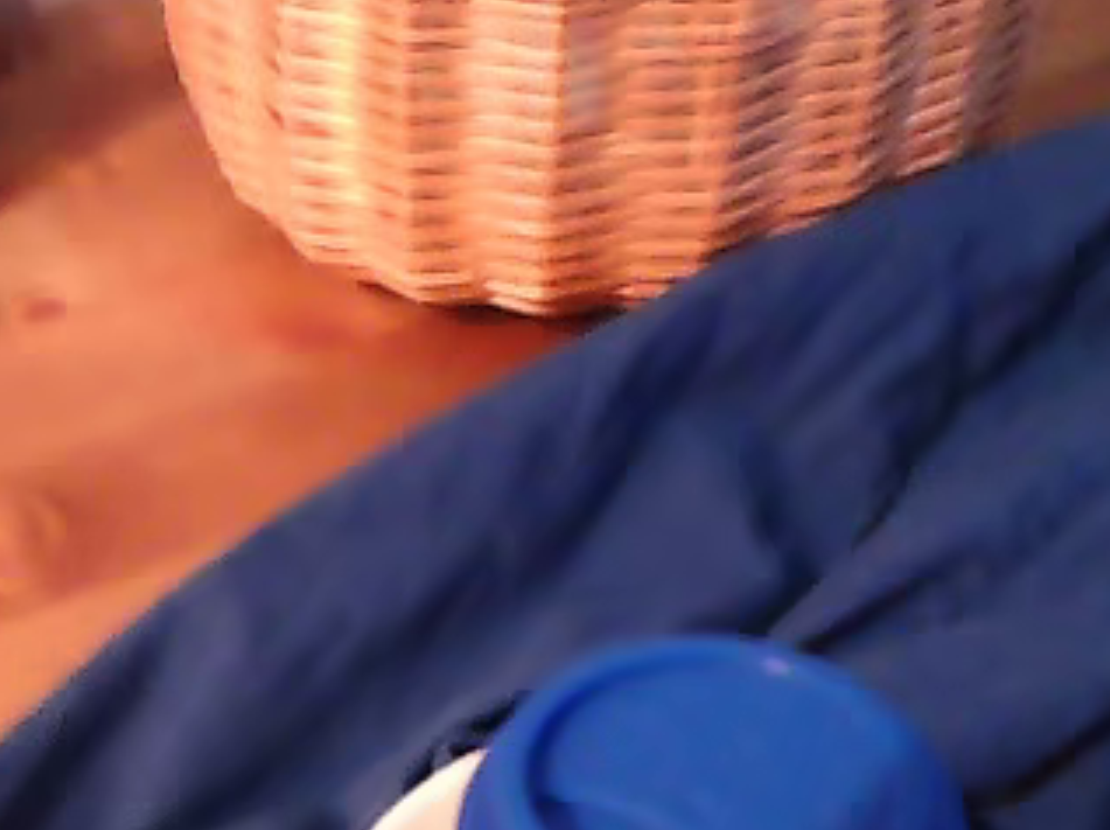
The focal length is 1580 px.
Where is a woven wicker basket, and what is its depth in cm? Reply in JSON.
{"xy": [523, 99], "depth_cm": 33.3}
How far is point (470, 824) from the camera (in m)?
0.107
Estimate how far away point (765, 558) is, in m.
0.336
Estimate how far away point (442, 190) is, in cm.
35.5
